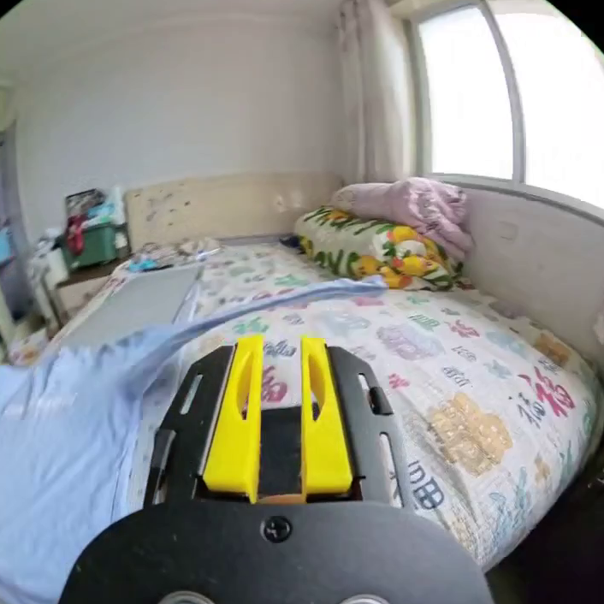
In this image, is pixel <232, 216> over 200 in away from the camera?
No.
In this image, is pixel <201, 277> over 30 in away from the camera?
Yes.
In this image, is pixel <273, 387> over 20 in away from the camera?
Yes.
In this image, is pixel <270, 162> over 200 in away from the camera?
No.
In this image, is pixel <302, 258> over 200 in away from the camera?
No.
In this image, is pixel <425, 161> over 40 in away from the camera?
Yes.
